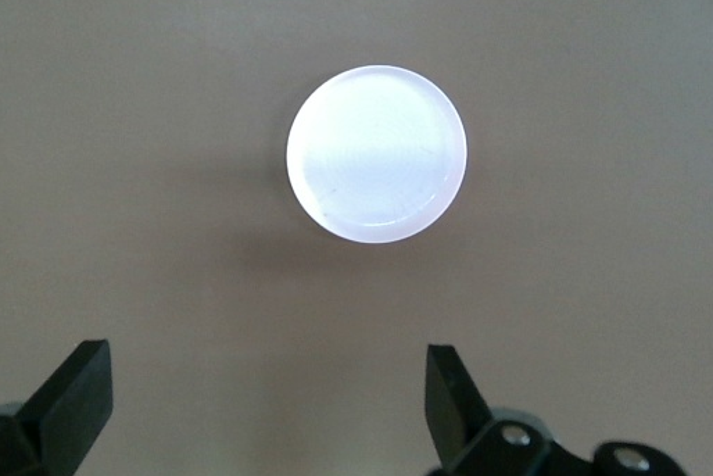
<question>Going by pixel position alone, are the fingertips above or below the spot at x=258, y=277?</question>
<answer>below</answer>
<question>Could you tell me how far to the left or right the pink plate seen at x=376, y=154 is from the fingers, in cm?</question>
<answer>right 8.5 centimeters</answer>
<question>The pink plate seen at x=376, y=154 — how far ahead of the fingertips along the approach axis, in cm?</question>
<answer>~40.3 centimeters</answer>
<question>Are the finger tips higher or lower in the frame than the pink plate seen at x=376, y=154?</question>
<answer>lower</answer>
